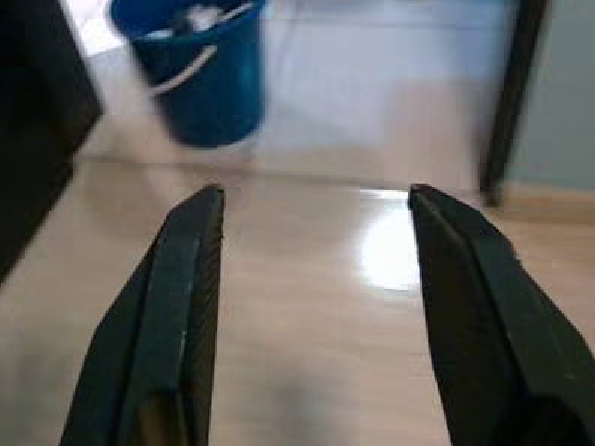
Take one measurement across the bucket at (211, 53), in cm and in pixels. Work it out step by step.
Physical size ≈ 23.5 cm
Edge pixels: (130, 53), (262, 53)
Size in the image = 262 − 130 = 132 px
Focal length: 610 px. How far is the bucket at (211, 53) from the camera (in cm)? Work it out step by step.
Depth = focal length × physical size / size in the image = 610 × 23.5 / 132 = 108.6 cm
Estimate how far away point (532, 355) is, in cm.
7.0
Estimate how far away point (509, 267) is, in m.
0.08
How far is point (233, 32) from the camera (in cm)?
101.3
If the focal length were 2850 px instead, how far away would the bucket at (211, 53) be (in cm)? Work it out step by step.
Depth = focal length × physical size / size in the image = 2850 × 23.5 / 132 = 507.4 cm
